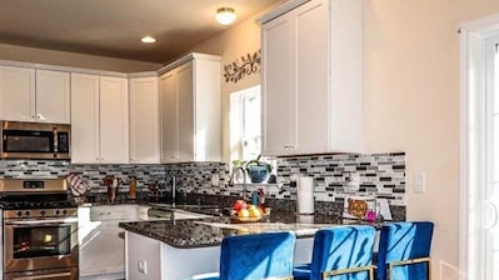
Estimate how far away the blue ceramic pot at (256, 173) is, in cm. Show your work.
Edges: (245, 169), (271, 169)
Physical span ≈ 23.4 cm
Span in pixels = 271 - 245 = 26 px
Focal length ≈ 470 px
Distance from the camera = focal length × physical span / span in pixels = 470 × 23.4 / 26 = 423.0 cm
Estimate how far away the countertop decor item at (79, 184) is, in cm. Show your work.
Edges: (77, 172), (77, 197)
Physical span ≈ 31.7 cm
Span in pixels = 197 - 172 = 25 px
Distance from the camera = focal length × physical span / span in pixels = 470 × 31.7 / 25 = 596.0 cm
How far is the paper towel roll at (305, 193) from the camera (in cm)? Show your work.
Edges: (305, 176), (305, 215)
Physical span ≈ 30.9 cm
Span in pixels = 215 - 176 = 39 px
Distance from the camera = focal length × physical span / span in pixels = 470 × 30.9 / 39 = 372.4 cm
